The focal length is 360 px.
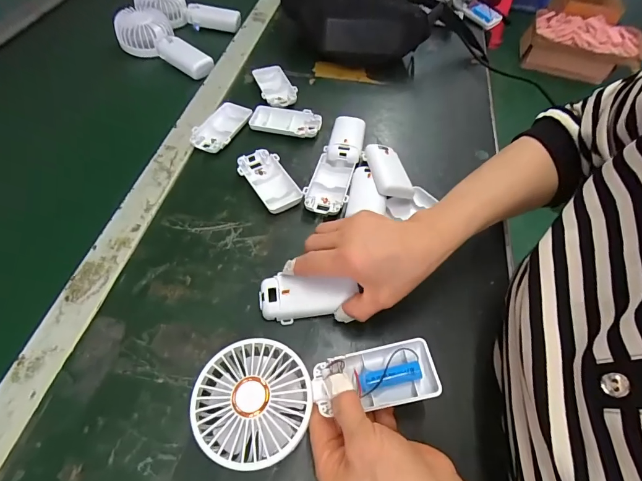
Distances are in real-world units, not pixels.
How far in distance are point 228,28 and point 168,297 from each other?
57.8cm

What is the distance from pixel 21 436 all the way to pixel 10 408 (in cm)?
2.4

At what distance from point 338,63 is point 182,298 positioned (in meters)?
0.461

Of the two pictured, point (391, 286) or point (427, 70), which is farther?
point (427, 70)

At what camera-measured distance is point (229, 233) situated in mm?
395

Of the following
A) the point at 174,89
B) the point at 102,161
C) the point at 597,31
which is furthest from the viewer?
the point at 597,31

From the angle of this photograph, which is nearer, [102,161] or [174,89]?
[174,89]

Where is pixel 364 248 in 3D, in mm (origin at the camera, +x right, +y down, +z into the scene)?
(35, 6, 290)

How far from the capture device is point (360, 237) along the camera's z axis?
301 mm

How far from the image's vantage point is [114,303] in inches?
13.33

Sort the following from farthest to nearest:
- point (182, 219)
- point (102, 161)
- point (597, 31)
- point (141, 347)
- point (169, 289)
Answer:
point (597, 31) > point (102, 161) > point (182, 219) > point (169, 289) > point (141, 347)

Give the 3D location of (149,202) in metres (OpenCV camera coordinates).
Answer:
(-0.196, -0.044, 0.408)

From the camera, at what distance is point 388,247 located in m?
0.290

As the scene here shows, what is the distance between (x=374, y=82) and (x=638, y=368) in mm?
517

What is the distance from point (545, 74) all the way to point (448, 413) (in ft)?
7.552

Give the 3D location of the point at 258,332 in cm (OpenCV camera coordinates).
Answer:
(-5.8, 8.4, 32.7)

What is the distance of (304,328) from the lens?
0.333 meters

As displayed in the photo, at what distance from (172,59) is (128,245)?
381mm

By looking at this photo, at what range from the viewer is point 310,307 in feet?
1.085

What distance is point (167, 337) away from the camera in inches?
12.75

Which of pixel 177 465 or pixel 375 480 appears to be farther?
pixel 177 465

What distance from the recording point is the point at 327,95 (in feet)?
1.840

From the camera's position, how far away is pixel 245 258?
377 mm
